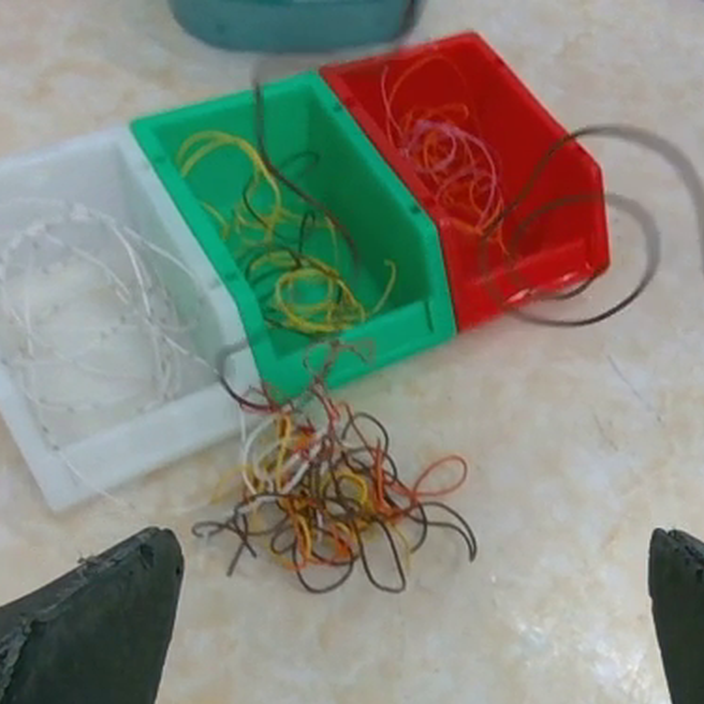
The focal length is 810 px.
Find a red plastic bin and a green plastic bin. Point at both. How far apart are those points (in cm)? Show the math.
Red plastic bin: at (446, 111), depth: about 54.1 cm
Green plastic bin: at (324, 154), depth: about 49.6 cm
Gap in the image plane: about 8.9 cm
Depth gap = 54.1 - 49.6 = 4.5 cm
Distance = sqrt(gap in the image plane^2 + depth gap^2) = sqrt(8.9^2 + 4.5^2) = 10.0 cm
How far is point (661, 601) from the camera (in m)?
0.14
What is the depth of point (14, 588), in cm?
40.2
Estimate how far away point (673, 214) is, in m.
0.59
